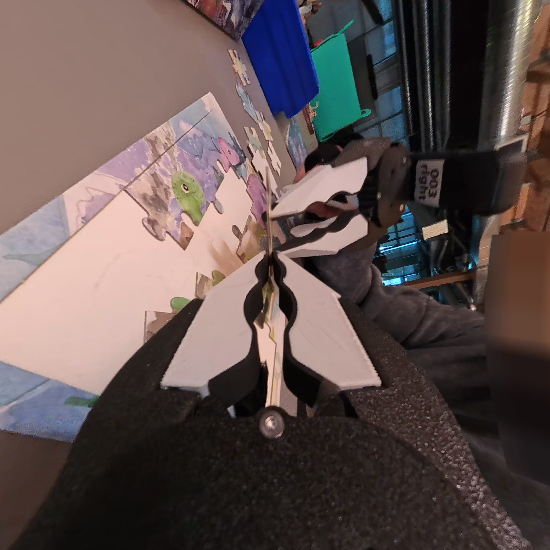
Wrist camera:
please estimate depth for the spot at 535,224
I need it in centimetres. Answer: 370.1 cm
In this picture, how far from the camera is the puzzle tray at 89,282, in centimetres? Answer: 10.0 cm
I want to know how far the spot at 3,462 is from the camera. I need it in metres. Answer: 0.068 m
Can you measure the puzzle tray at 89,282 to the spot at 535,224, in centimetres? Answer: 563.3 cm
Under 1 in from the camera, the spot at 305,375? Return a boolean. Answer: false
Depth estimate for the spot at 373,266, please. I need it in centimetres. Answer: 51.8 cm
